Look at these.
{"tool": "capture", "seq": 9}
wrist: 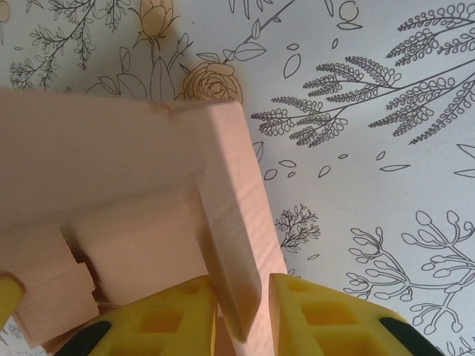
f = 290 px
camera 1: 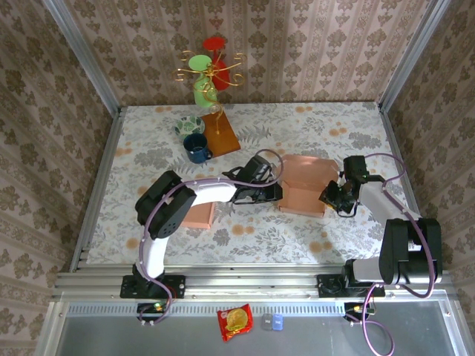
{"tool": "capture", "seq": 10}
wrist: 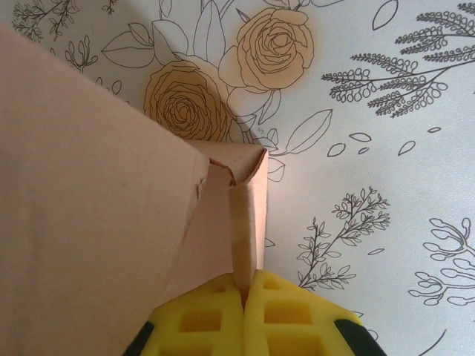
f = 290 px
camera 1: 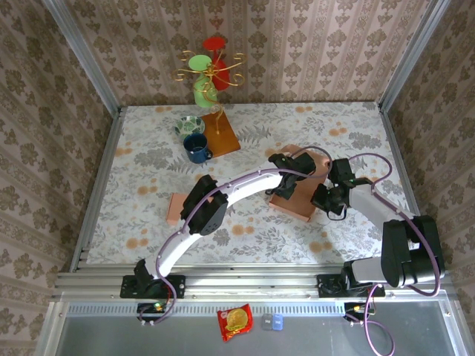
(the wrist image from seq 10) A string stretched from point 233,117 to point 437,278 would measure 0.09 metres.
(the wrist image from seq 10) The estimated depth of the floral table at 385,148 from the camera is 0.09 metres.
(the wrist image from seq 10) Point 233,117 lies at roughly 0.11 metres from the camera.
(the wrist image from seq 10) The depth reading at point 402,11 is 0.08 metres.
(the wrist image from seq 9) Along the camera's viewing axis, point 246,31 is 0.10 metres out.
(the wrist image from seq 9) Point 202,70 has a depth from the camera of 0.12 metres.
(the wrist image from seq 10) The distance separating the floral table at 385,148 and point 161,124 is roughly 0.09 metres.
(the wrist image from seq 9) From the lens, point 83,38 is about 0.13 metres away.
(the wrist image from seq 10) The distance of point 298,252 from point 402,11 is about 0.09 metres.
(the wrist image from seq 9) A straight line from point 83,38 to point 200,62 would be 0.06 metres long.
